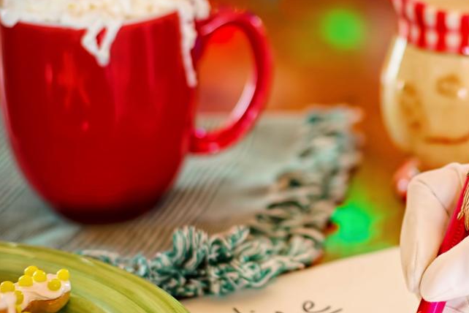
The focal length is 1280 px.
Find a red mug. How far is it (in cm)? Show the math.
Location: (114, 109)
Opposite edges: (5, 125), (271, 82)
Size in pixels = √((271 - 5)² + (125 - 82)²) = 269 px
Real size ≈ 12.4 cm
Distance from the camera = focal length · real size / size in pixels = 1280 · 12.4 / 269 = 59.0 cm
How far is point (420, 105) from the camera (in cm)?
63.0
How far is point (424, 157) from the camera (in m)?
0.647
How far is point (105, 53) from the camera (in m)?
0.570
